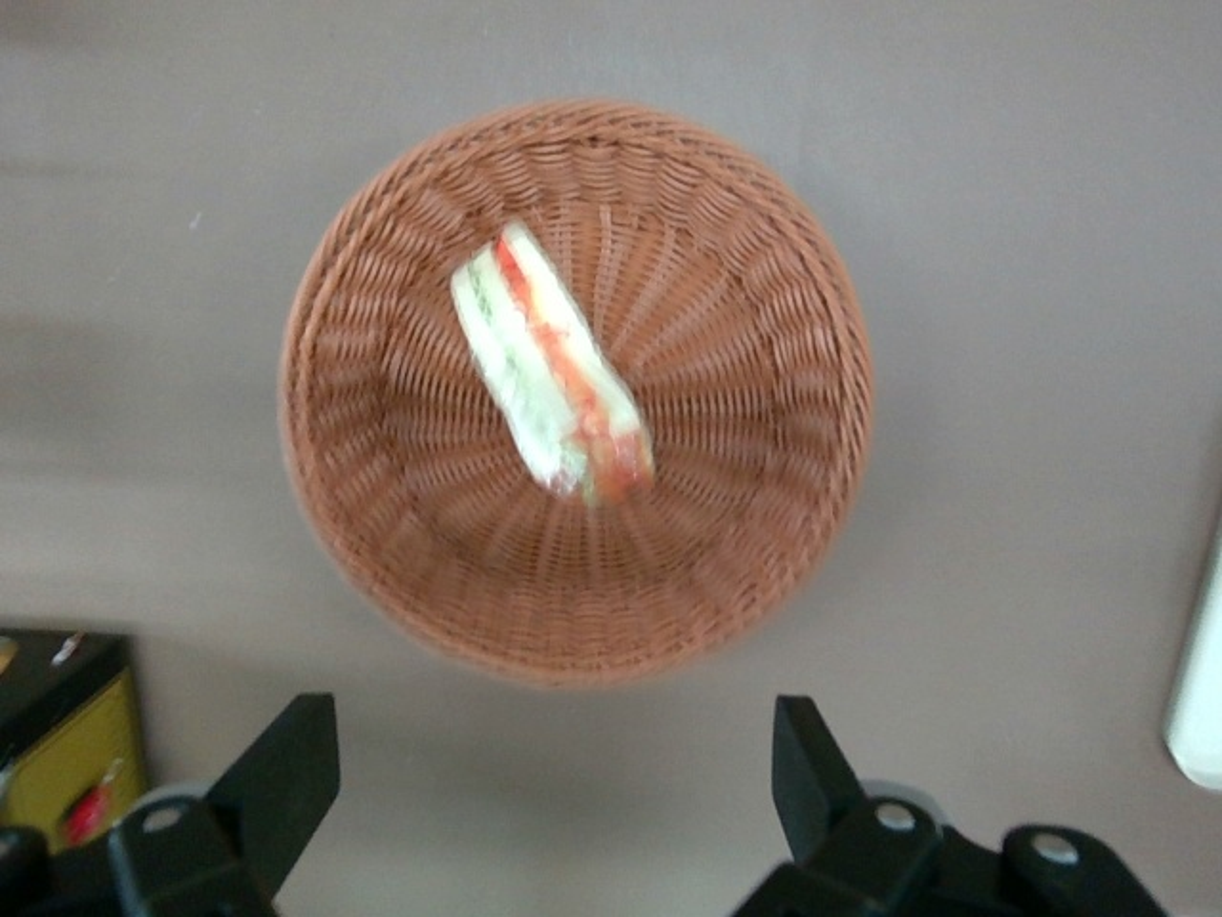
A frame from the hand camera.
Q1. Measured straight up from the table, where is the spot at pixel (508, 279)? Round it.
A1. Approx. 5 centimetres.

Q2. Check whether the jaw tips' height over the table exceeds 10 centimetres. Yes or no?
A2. Yes.

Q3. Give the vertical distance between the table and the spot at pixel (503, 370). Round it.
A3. Approx. 9 centimetres.

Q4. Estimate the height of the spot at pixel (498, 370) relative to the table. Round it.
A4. Approx. 8 centimetres.

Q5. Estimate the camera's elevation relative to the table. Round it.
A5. Approx. 42 centimetres.

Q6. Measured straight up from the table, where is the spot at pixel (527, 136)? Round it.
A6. Approx. 5 centimetres.

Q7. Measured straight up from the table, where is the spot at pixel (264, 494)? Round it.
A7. Approx. 0 centimetres.

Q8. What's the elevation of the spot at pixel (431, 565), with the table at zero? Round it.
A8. Approx. 3 centimetres.

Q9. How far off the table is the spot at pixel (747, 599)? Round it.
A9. Approx. 5 centimetres.

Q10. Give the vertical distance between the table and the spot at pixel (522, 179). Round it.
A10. Approx. 3 centimetres.

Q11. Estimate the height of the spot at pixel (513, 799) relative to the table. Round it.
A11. Approx. 0 centimetres.

